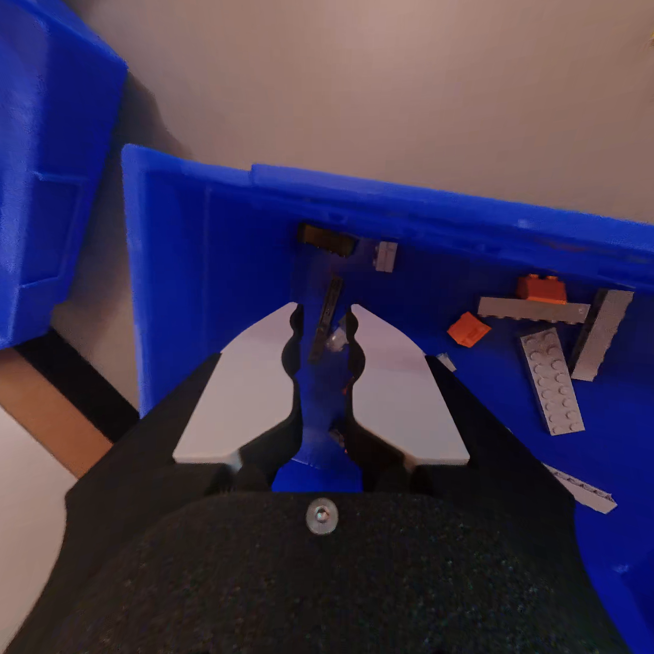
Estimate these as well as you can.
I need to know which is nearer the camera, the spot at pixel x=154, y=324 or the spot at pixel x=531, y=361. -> the spot at pixel x=154, y=324
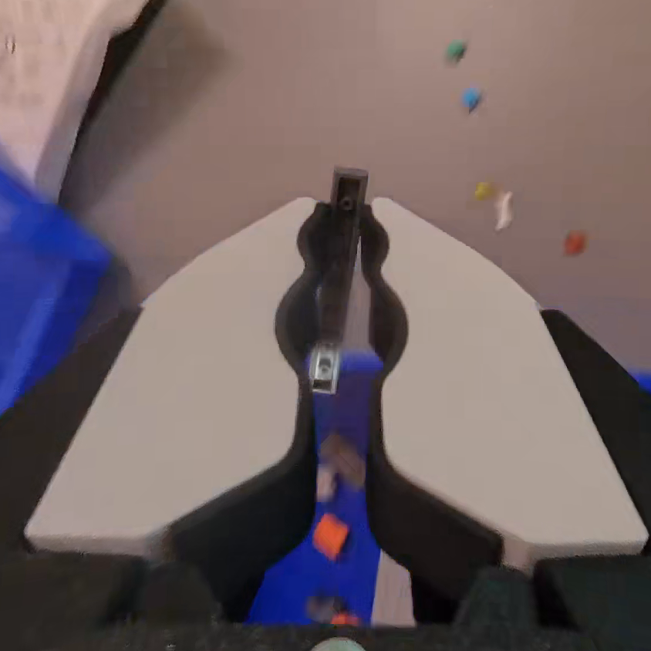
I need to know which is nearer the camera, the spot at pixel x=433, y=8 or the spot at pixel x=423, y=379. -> the spot at pixel x=423, y=379
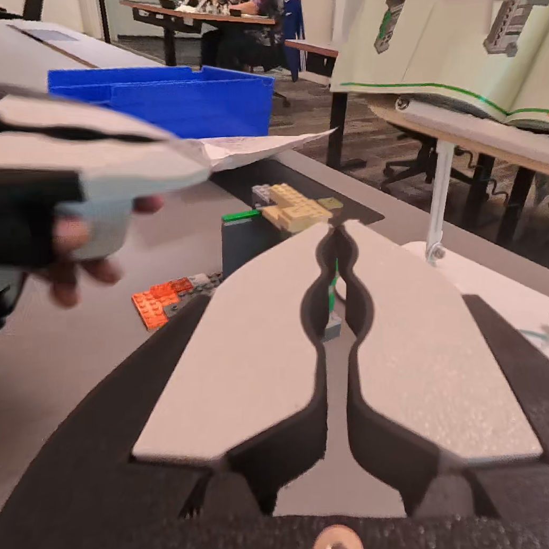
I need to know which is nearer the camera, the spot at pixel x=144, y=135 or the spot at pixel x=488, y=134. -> the spot at pixel x=144, y=135
